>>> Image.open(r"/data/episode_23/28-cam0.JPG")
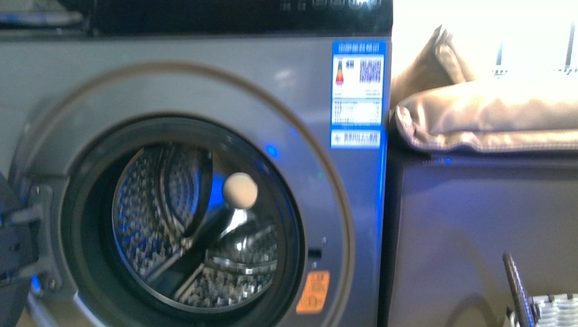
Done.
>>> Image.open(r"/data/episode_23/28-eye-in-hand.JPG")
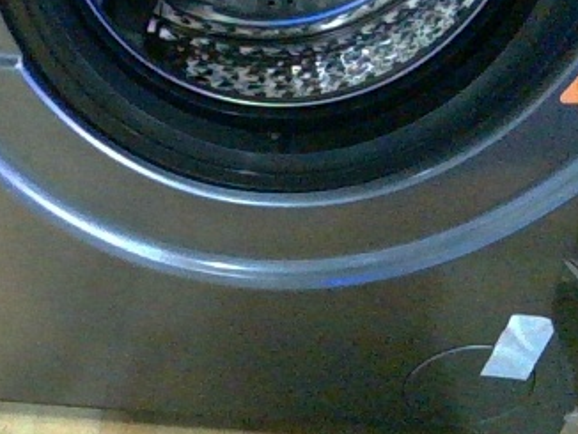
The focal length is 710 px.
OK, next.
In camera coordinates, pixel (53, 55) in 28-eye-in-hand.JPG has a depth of 17.6 in.
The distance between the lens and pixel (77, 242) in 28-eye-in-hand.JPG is 21.0 in.
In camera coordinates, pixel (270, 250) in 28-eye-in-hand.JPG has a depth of 21.8 in.
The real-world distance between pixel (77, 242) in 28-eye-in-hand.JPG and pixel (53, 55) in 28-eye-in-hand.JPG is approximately 6.0 in.
